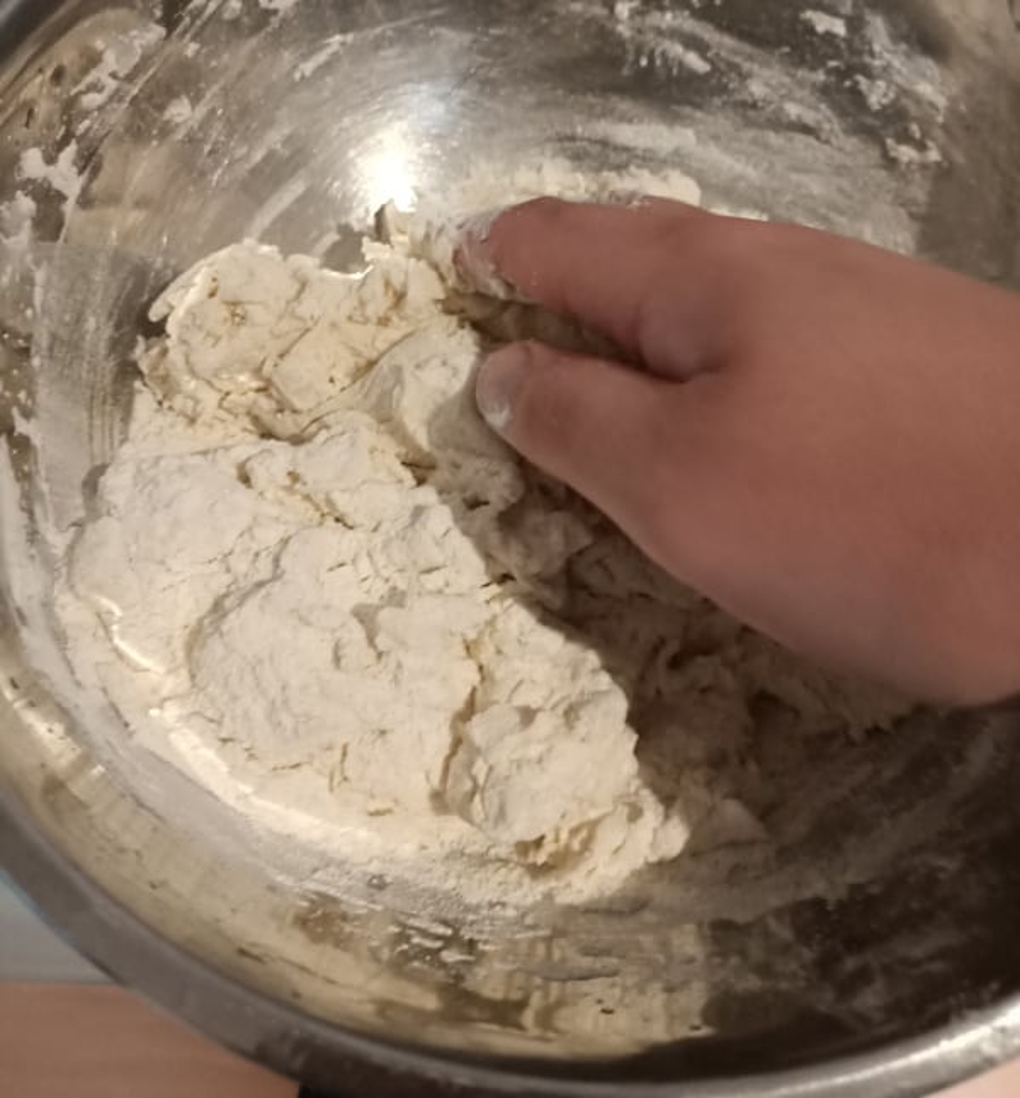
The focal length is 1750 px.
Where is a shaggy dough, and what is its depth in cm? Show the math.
Pixel: (407, 592)
Opposite edges: (141, 367), (760, 837)
Size in the image = √((760 - 141)² + (837 - 367)²) = 777 px
Physical size ≈ 20.0 cm
Distance from the camera = focal length · physical size / size in the image = 1750 · 20.0 / 777 = 45.0 cm
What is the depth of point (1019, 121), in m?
0.494
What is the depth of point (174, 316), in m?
0.481
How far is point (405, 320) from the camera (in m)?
0.487
